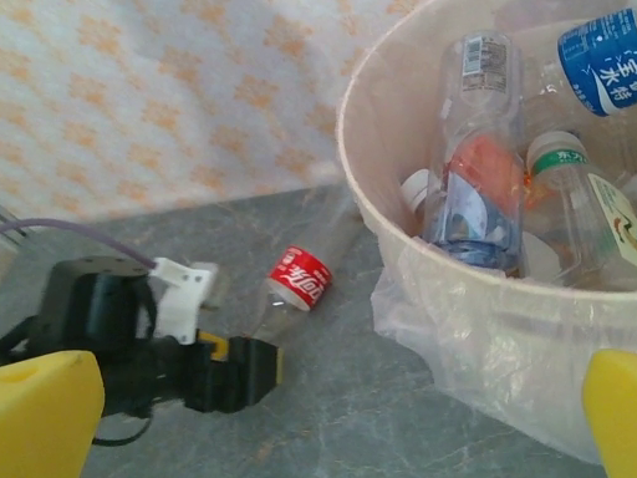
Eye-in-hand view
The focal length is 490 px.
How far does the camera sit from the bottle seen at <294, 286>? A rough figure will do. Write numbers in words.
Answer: Fifty-three centimetres
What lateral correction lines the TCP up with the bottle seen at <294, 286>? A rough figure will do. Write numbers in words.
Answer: Left: five centimetres
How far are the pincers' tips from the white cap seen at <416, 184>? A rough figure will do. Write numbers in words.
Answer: Twenty-eight centimetres
